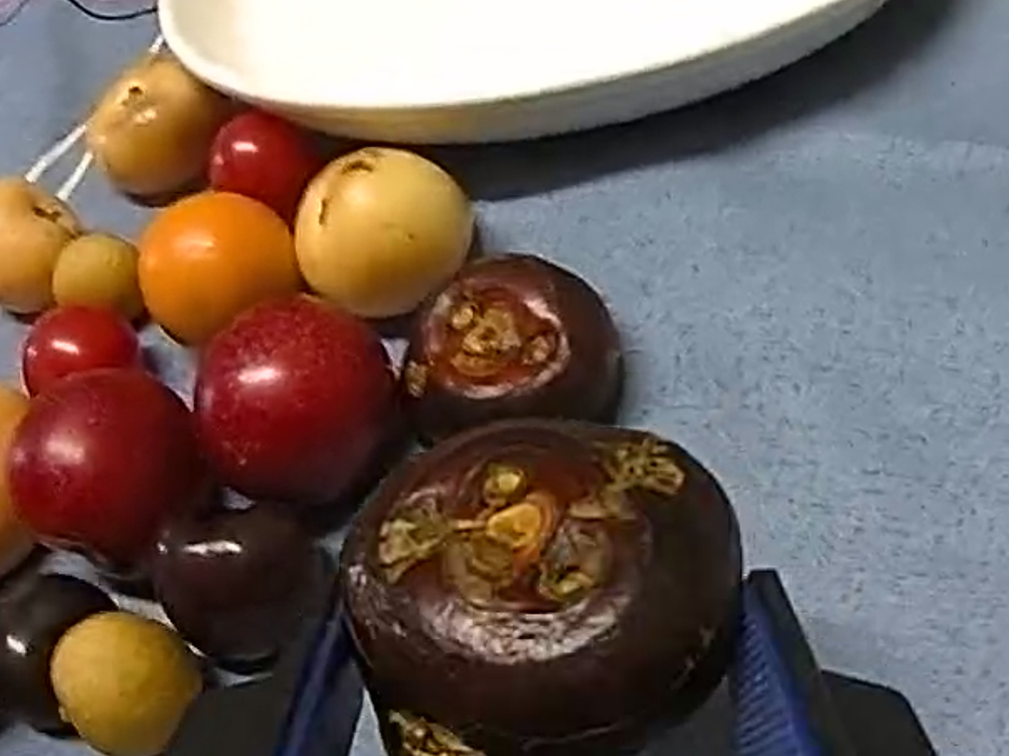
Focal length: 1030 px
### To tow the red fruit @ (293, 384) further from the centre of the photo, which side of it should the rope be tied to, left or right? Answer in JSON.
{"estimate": "left"}

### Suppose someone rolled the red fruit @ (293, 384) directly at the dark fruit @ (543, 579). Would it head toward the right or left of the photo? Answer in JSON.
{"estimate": "right"}

